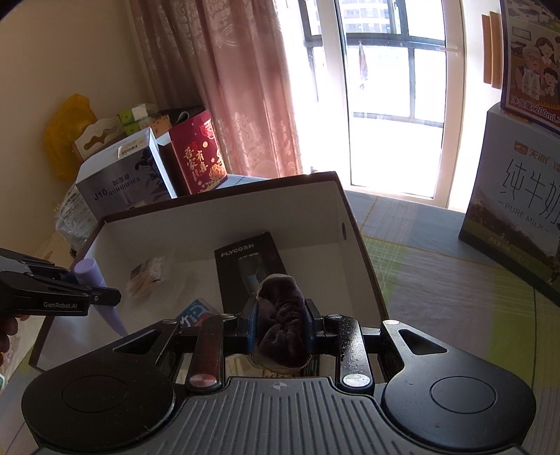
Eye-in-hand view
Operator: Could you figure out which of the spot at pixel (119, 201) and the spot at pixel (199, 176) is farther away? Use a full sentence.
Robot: In this photo, of the spot at pixel (119, 201) and the spot at pixel (199, 176), the more distant one is the spot at pixel (199, 176).
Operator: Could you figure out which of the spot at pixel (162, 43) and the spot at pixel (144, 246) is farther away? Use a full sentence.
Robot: In this photo, of the spot at pixel (162, 43) and the spot at pixel (144, 246), the more distant one is the spot at pixel (162, 43).
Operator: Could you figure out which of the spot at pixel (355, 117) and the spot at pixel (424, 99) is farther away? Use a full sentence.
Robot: In this photo, of the spot at pixel (355, 117) and the spot at pixel (424, 99), the more distant one is the spot at pixel (355, 117).
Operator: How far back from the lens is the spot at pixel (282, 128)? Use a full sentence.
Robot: From where the picture was taken, the spot at pixel (282, 128) is about 1325 mm away.
